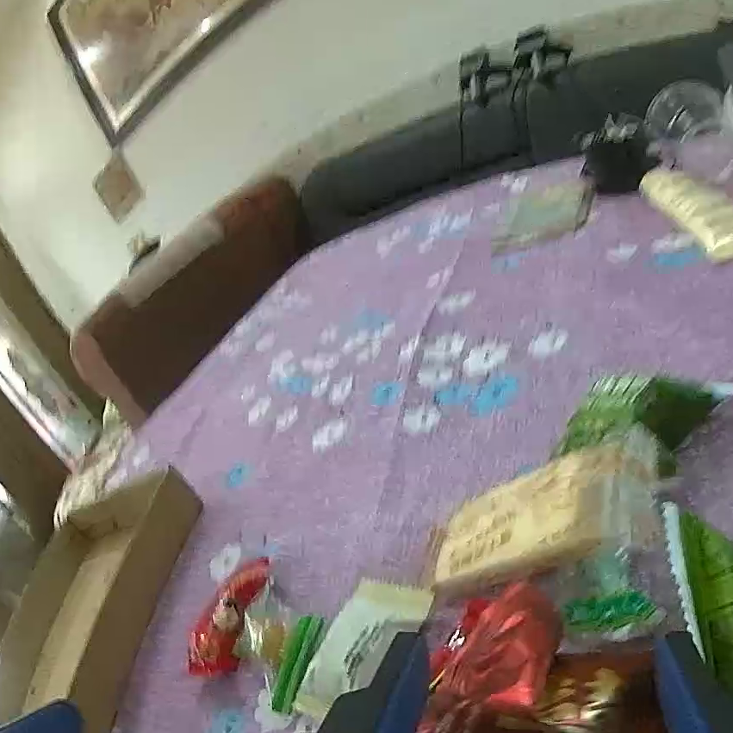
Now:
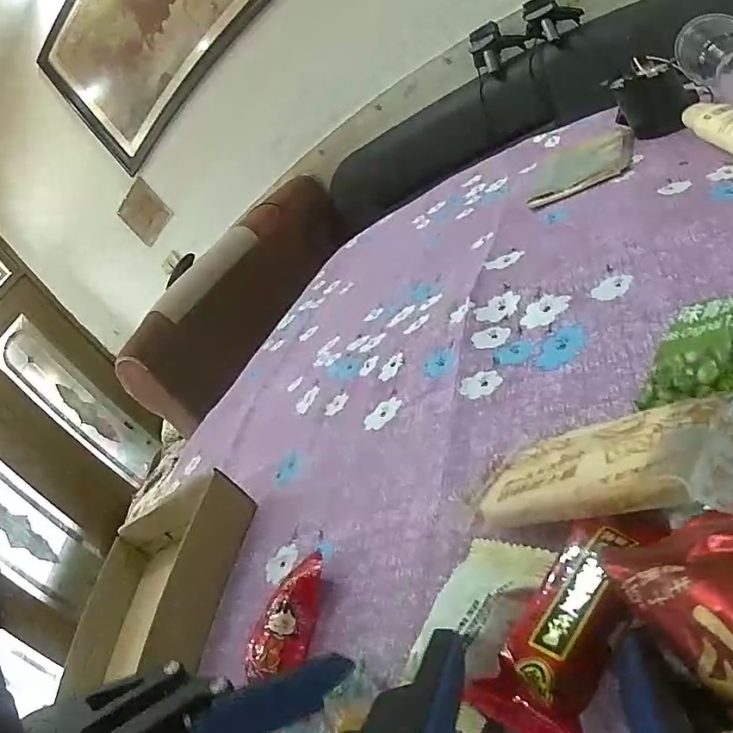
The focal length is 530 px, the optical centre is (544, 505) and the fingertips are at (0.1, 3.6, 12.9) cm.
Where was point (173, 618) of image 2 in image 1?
[122, 604]
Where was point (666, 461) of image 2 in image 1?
[581, 522]
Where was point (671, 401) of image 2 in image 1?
[579, 458]
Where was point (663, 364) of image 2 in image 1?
[576, 427]
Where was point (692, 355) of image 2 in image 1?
[601, 423]
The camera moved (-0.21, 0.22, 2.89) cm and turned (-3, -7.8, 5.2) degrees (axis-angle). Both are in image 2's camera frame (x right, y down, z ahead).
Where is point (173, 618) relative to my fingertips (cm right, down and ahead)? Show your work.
Same point in image 1: (122, 604)
Lens distortion: too large to triangulate
Depth by eye ≈ 22.5 cm
Right of the camera ≈ -19.6 cm
Down from the camera ≈ 6.0 cm
Offset = (right, down, depth) − fingertips = (-19.6, 6.0, 22.5) − (0.1, 3.6, 12.9) = (-19.7, 2.4, 9.6) cm
Is that point where the fingertips would close? no
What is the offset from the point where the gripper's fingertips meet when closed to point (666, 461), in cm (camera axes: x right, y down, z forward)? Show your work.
Same point in image 1: (581, 522)
Lens distortion: too large to triangulate
Depth by eye ≈ 12.1 cm
Right of the camera = (x − centre x) × depth ÷ focal length = (666 − 544) × 12.1 ÷ 530 = 2.8 cm
Down from the camera = (y − centre y) × depth ÷ focal length = (461 − 505) × 12.1 ÷ 530 = -1.0 cm
Offset = (right, down, depth) − fingertips = (2.8, -1.0, 12.1) − (0.1, 3.6, 12.9) = (2.7, -4.6, -0.8) cm
Is that point where the fingertips would close? no
